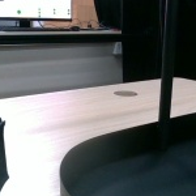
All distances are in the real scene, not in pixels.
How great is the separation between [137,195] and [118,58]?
1.60 metres

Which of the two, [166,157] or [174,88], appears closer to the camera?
[166,157]

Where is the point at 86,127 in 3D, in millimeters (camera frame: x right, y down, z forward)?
(-16, 41, 389)

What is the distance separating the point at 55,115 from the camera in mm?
437

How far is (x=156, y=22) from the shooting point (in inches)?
60.98

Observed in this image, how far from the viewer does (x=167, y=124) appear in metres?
0.30

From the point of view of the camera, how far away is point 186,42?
4.634 ft

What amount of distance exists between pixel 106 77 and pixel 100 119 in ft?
4.50

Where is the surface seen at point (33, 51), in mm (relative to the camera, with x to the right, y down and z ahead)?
(-346, -245, 1511)

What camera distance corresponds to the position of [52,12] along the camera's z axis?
1.84m

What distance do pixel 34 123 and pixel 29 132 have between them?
3.5 cm

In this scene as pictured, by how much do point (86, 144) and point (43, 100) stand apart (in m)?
0.29

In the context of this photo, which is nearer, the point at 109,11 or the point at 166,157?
the point at 166,157

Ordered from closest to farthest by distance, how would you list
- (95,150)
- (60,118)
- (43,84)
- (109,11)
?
1. (95,150)
2. (60,118)
3. (43,84)
4. (109,11)

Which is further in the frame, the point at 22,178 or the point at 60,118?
the point at 60,118

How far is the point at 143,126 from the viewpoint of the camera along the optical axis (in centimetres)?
30.2

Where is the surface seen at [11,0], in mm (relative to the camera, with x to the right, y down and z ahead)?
(-519, -578, 1699)

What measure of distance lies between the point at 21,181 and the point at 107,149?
87 mm

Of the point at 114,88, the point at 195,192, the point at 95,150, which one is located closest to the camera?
the point at 195,192

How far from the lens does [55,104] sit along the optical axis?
0.50m

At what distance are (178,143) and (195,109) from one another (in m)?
0.19

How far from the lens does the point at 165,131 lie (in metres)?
0.30

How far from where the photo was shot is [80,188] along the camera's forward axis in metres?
0.23
